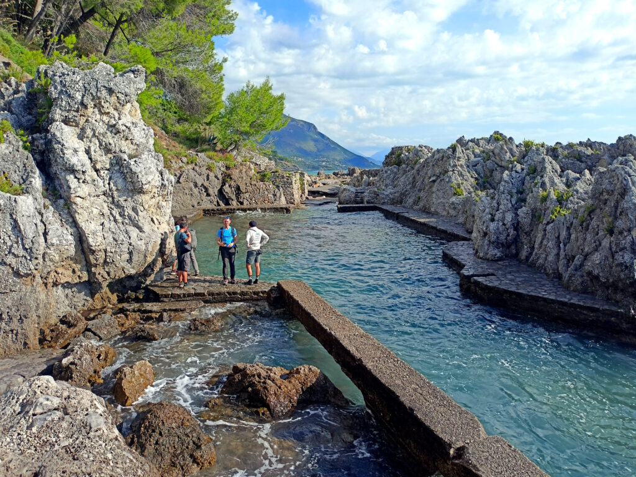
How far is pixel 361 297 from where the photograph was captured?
39.0 feet

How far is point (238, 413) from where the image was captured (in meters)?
6.36

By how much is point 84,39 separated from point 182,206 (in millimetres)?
10295

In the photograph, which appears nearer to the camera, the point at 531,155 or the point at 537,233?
the point at 537,233

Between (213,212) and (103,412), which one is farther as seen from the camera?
(213,212)

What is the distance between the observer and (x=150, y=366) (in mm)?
7289

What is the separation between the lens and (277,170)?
34031mm

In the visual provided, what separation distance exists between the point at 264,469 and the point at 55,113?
8497mm

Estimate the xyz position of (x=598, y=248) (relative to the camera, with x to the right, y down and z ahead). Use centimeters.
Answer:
(635, 22, 1027)

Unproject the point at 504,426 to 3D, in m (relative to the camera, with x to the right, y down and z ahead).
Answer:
(2.59, 2.62, 6.33)

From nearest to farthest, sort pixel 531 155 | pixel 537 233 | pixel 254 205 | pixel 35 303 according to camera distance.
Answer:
pixel 35 303 < pixel 537 233 < pixel 531 155 < pixel 254 205

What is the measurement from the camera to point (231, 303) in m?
11.0

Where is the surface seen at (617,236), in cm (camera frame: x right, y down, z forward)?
(652, -3, 988)

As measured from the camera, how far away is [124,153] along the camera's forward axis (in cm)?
1023

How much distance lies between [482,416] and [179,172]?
81.7 ft

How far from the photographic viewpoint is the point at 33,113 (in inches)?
408

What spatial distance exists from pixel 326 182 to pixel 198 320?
44.0 m

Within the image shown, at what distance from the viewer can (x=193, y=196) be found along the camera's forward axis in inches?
1133

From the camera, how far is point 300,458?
5512 mm

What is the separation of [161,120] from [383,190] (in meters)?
16.7

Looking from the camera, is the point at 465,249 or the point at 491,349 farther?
the point at 465,249

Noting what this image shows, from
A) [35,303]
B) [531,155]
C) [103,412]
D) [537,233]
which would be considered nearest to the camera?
[103,412]

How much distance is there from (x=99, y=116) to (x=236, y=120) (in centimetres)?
2673
